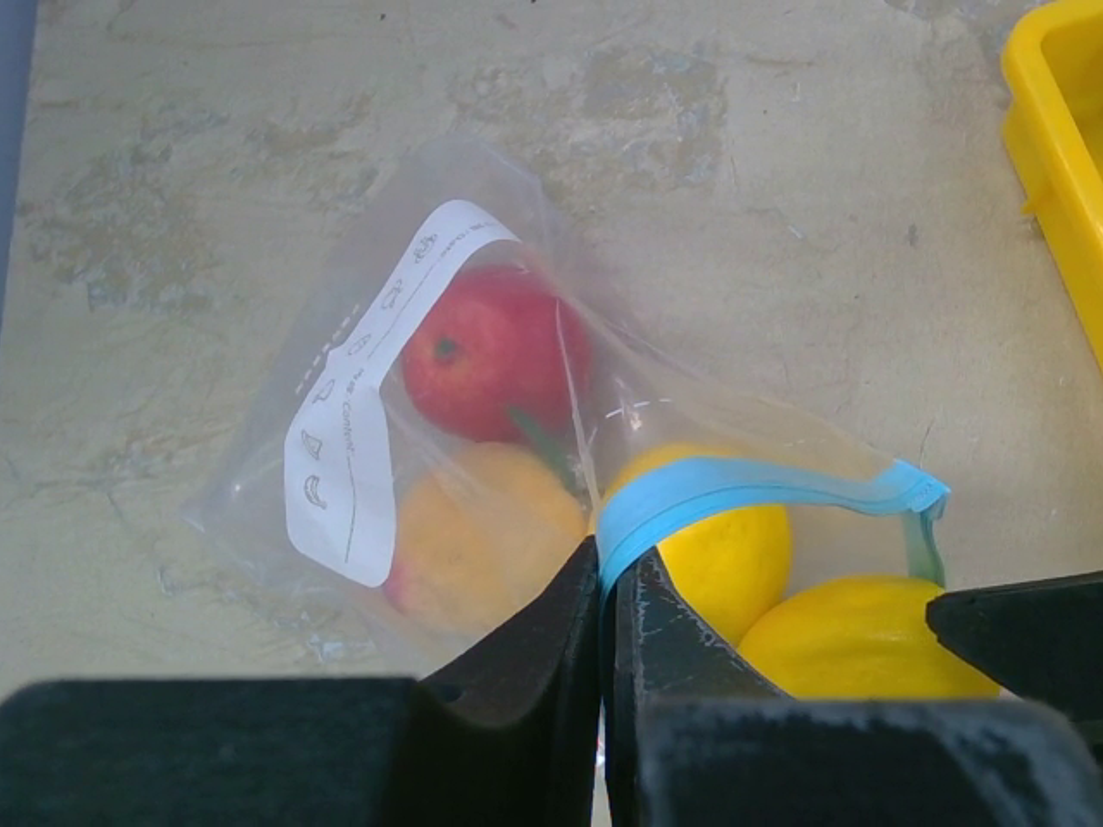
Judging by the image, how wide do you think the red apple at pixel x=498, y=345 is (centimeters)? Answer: 6.8 cm
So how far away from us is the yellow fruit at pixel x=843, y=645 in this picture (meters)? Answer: 0.212 m
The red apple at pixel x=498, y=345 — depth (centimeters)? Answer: 28.5 cm
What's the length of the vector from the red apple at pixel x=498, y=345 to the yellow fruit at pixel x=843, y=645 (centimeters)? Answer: 16.5 cm
